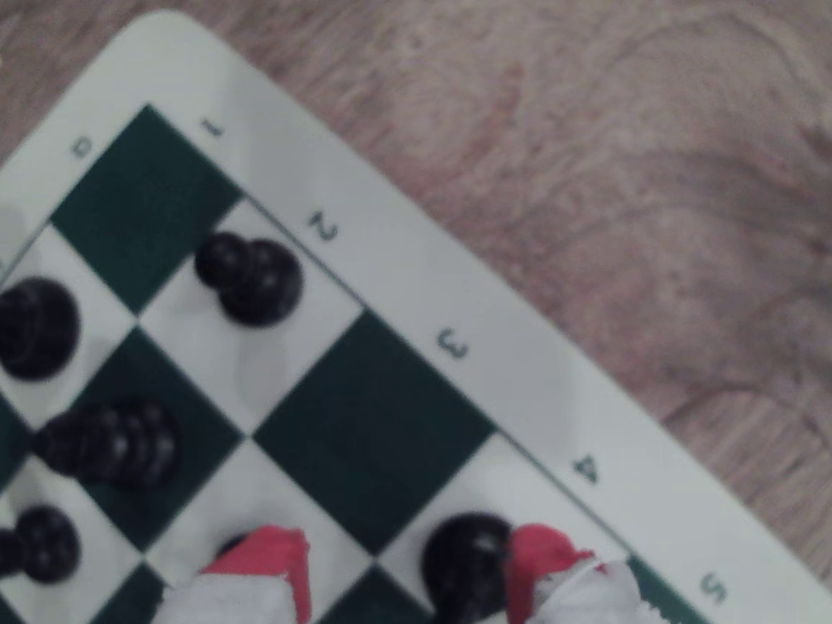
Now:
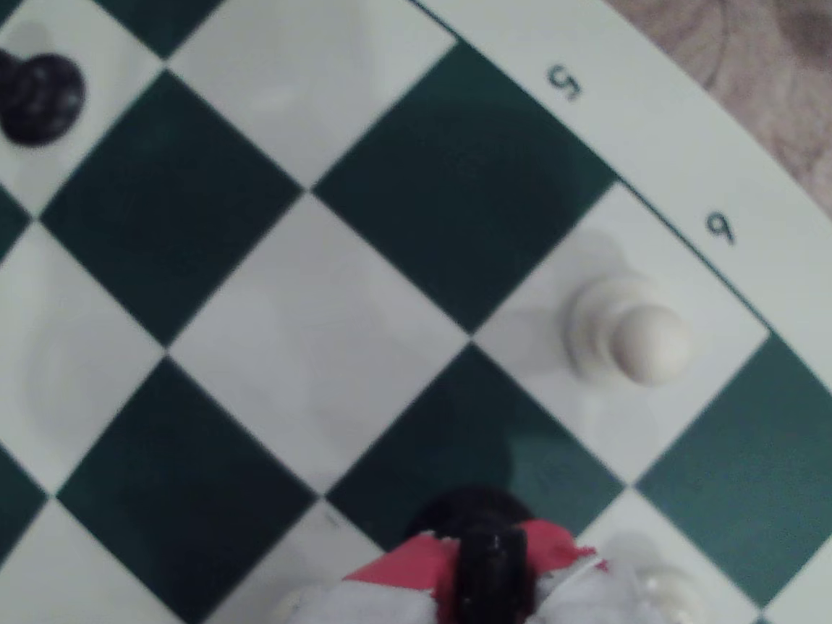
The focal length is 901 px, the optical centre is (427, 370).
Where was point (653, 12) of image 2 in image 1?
[788, 514]
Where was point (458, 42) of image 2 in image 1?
[630, 557]
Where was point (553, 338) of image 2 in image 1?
out of view
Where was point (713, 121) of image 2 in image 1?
[825, 606]
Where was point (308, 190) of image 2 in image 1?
out of view
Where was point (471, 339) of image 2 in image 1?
out of view
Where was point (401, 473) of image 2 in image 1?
out of view
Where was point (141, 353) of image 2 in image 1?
out of view
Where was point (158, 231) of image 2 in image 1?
out of view
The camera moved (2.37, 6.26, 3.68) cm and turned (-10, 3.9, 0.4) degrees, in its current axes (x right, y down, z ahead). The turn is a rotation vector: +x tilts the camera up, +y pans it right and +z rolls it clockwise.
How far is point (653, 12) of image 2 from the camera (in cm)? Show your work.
Match in image 1: (788, 514)
Lens distortion: too large to triangulate
Depth ≈ 14.2 cm
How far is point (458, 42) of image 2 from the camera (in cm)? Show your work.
Match in image 1: (630, 557)
Lens distortion: too large to triangulate
Depth ≈ 14.3 cm
